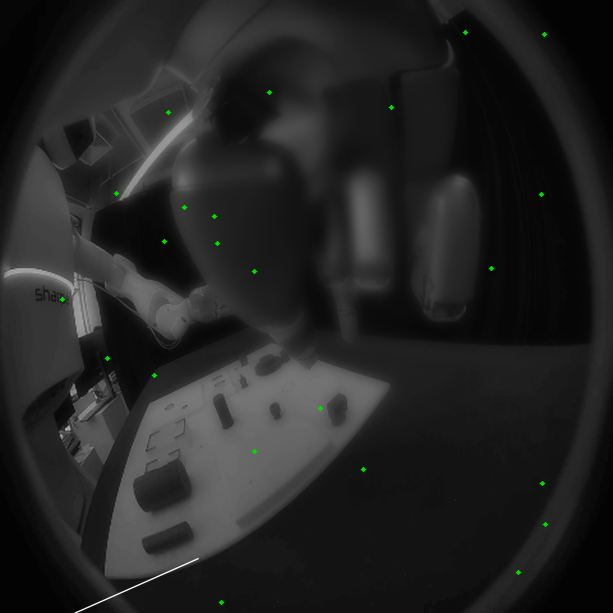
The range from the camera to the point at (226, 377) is 0.345 m.
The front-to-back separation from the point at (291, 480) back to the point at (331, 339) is 0.312 m.
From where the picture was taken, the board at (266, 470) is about 0.129 m away.
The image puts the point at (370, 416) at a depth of 0.181 m.
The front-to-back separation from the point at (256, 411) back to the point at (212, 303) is 0.219 m.
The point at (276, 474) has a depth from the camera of 0.124 m.
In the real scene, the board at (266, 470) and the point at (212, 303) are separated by 0.405 m, point to point.
